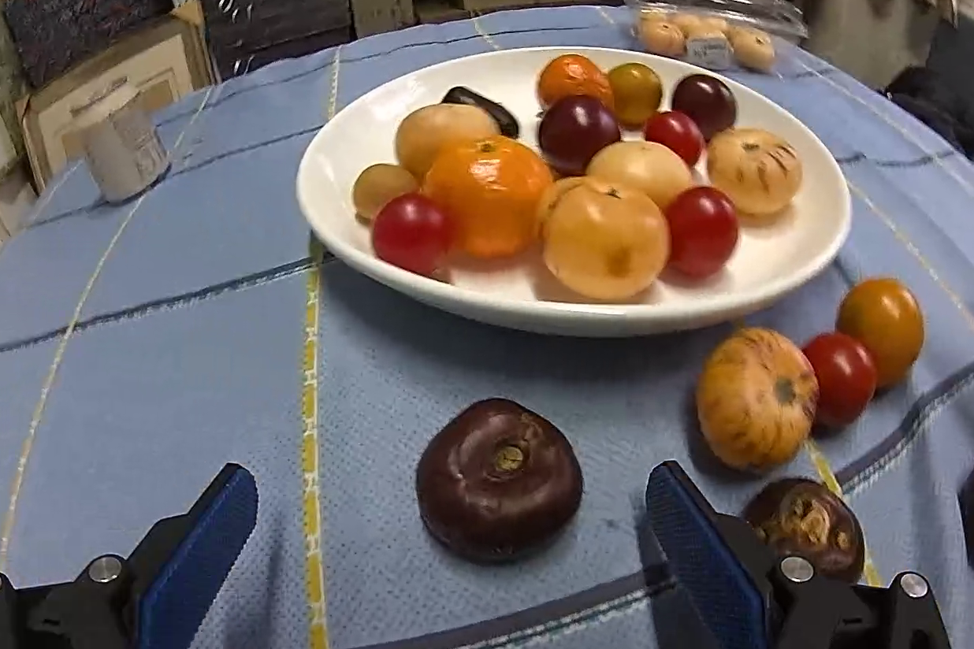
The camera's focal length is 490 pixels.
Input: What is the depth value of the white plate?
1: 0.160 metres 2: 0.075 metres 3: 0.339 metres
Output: 1
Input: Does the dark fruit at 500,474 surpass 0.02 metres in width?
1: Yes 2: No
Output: 1
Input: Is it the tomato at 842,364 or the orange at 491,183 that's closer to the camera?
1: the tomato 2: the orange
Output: 1
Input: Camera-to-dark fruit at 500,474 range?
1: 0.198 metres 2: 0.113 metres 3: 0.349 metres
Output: 2
